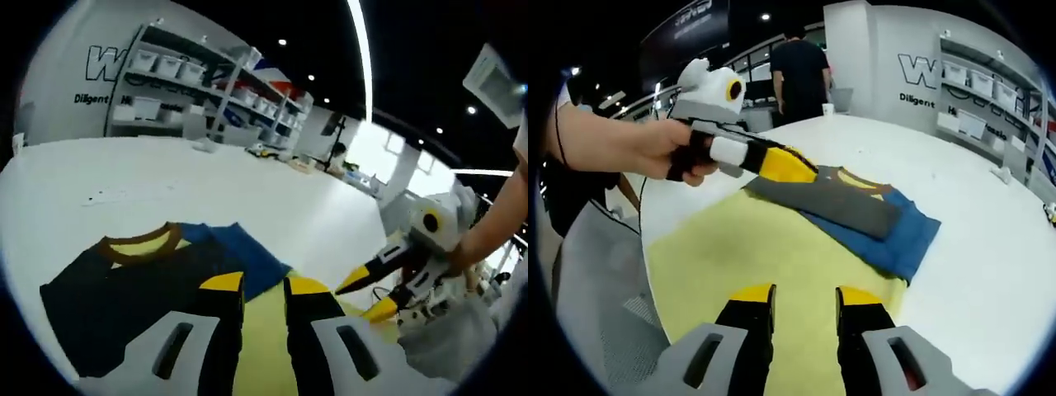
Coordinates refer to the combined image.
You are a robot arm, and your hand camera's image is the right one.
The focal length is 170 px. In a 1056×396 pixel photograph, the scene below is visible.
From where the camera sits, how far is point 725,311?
7.1 centimetres

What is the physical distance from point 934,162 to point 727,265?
614 mm

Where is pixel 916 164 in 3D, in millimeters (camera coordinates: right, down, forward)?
(336, -120, 419)

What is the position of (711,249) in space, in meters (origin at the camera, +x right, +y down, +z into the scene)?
(-0.137, 0.067, 0.235)

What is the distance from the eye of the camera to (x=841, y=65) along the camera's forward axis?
1899mm

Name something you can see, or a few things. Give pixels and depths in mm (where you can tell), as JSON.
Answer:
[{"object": "template", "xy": [734, 255], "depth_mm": 225}, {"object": "large white table", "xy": [990, 247]}, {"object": "black shirt", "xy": [800, 62], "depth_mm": 1080}]

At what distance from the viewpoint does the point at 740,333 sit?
0.185 feet

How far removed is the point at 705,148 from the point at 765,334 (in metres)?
0.162

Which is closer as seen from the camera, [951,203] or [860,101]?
[951,203]

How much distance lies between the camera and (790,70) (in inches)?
44.05

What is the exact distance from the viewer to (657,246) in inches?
9.42

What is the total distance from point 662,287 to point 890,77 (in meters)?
2.907

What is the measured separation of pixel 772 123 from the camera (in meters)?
2.082

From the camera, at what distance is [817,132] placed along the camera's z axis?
67.8cm

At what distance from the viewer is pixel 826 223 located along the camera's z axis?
0.262 meters

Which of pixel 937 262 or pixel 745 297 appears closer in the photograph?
pixel 745 297

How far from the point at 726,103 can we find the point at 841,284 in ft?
0.790

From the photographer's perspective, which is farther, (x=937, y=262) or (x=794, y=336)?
(x=937, y=262)
